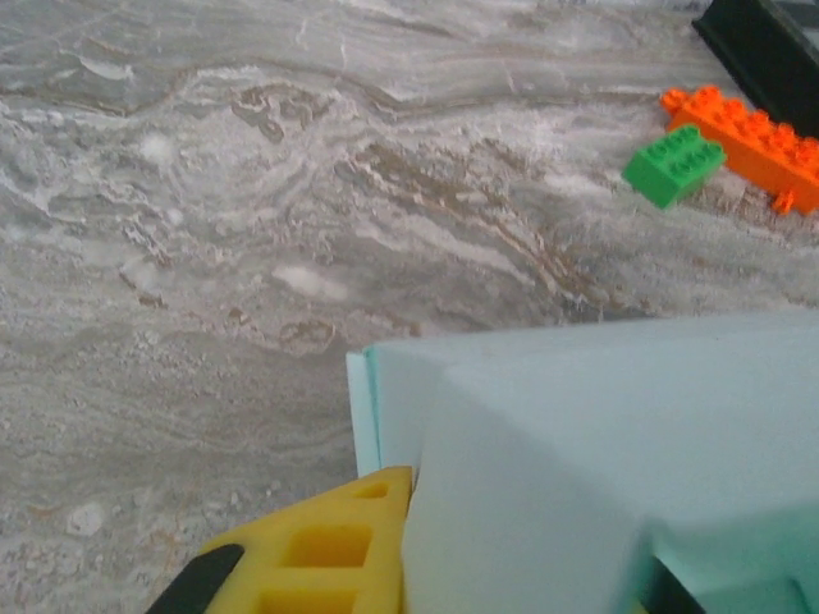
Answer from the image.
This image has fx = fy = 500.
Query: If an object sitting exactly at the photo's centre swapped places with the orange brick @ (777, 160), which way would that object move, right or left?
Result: right
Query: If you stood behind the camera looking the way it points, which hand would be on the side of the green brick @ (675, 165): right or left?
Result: right
